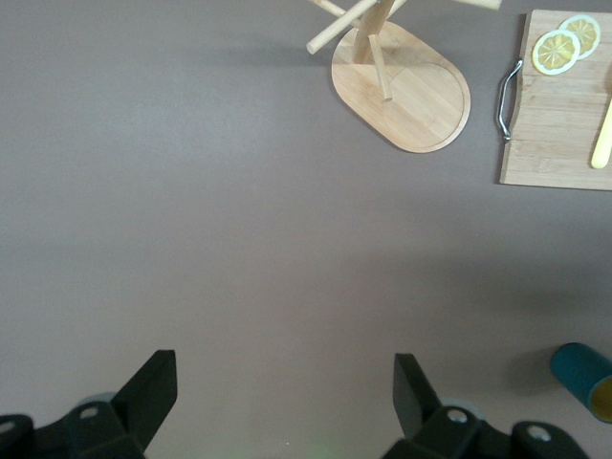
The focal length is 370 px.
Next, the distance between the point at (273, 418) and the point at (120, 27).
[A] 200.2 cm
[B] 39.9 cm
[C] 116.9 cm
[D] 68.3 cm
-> D
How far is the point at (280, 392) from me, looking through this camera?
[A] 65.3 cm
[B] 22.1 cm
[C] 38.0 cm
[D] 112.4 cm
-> A
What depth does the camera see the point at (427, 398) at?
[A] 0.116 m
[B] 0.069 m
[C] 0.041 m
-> A
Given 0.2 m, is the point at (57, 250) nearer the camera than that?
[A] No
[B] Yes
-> A
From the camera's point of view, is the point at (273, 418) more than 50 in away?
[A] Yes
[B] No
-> B
